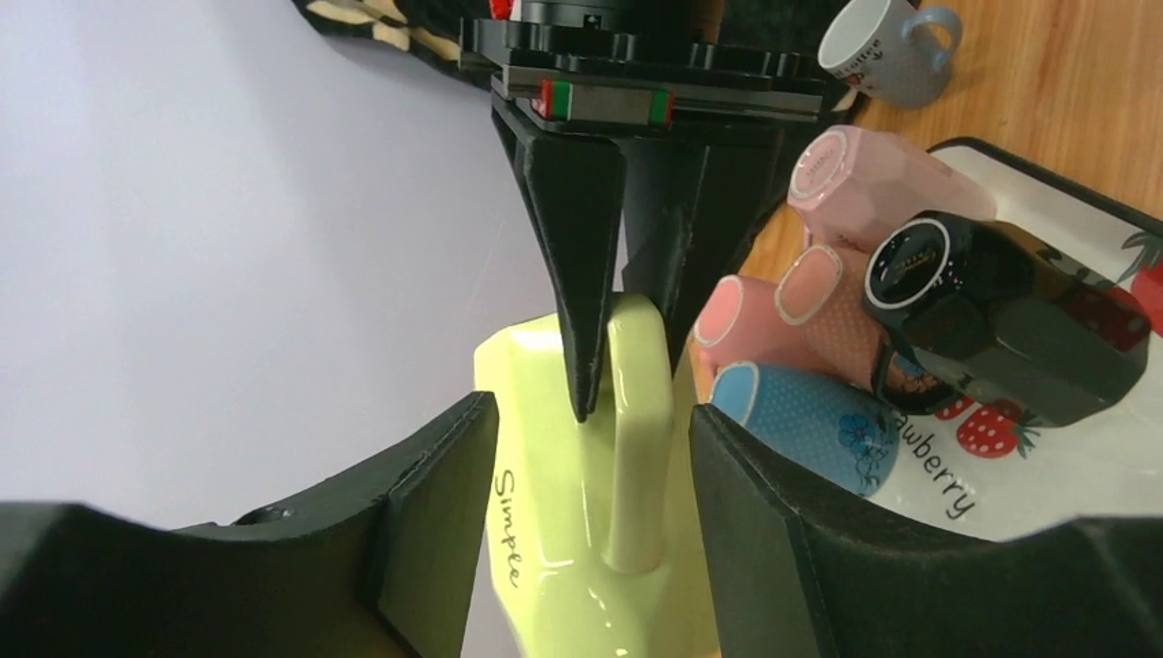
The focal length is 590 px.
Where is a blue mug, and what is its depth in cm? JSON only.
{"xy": [809, 414], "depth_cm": 35.8}
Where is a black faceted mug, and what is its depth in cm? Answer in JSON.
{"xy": [1023, 335], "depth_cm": 25.7}
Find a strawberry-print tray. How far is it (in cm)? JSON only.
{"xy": [990, 479], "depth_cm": 31.6}
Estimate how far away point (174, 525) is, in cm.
55.1
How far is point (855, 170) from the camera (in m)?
0.350
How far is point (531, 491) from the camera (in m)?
0.177
